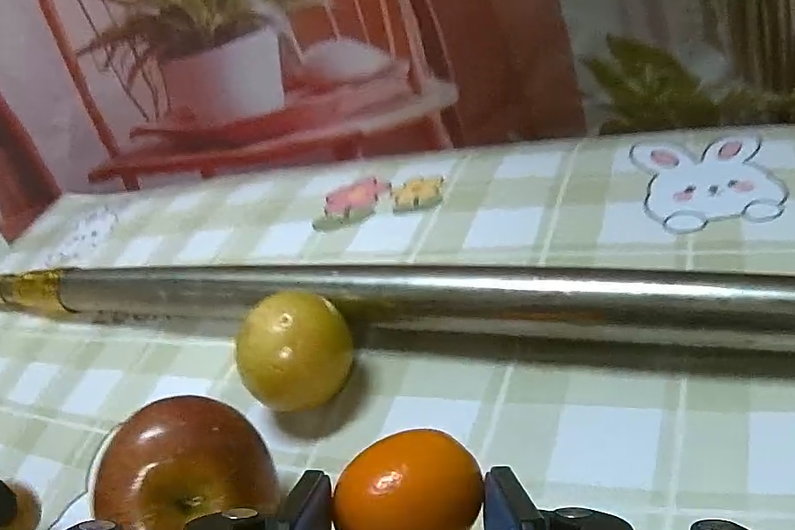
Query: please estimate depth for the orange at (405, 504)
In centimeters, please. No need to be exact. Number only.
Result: 14
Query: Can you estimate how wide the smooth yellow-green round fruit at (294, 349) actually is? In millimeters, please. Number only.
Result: 47
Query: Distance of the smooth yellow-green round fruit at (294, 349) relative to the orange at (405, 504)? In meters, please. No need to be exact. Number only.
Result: 0.12
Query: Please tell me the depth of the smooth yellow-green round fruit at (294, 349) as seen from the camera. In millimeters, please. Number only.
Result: 247
